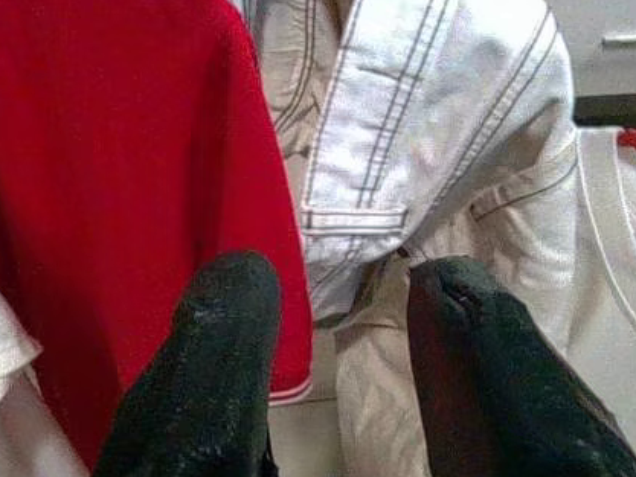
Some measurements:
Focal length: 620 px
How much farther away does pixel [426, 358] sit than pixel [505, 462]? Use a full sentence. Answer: Subtracting the depth of pixel [505, 462] from that of pixel [426, 358] gives 1.1 in.
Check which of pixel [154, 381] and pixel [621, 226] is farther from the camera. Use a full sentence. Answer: Comparing pixel [621, 226] and pixel [154, 381], the more distant object is pixel [621, 226].
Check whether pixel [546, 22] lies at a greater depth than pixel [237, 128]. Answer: Yes.
